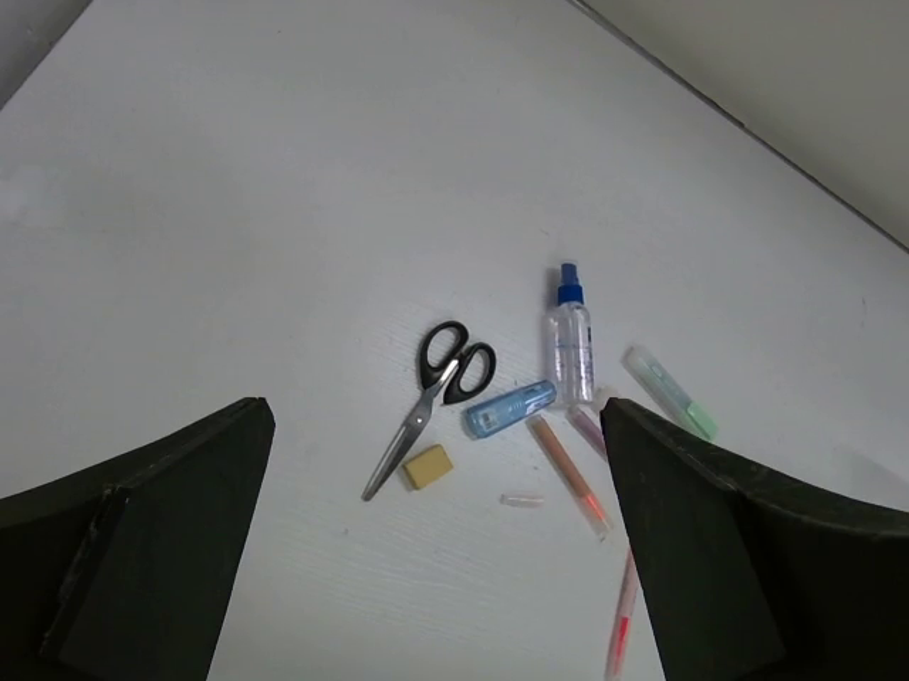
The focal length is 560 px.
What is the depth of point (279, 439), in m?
0.390
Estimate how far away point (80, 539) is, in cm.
7.6
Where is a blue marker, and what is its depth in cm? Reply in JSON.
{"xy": [490, 417], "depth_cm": 44.1}
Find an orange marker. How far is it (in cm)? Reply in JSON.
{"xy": [544, 433], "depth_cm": 46.6}
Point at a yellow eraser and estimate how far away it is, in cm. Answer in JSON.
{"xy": [428, 467], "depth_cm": 41.7}
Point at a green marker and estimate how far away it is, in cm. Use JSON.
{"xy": [651, 375], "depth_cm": 51.6}
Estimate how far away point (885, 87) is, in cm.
57.3
